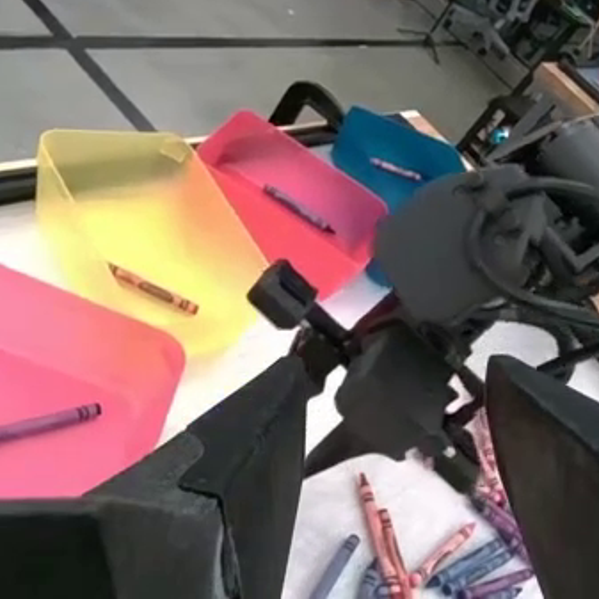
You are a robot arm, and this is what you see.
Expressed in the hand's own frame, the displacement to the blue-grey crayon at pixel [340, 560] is 1.3 centimetres to the left, 26.8 centimetres down and 21.9 centimetres forward.
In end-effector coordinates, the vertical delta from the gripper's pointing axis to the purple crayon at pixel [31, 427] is 14.6 centimetres down.
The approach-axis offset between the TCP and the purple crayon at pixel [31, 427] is 20.1 centimetres.
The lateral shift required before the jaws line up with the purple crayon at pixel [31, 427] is 20.2 centimetres to the left.
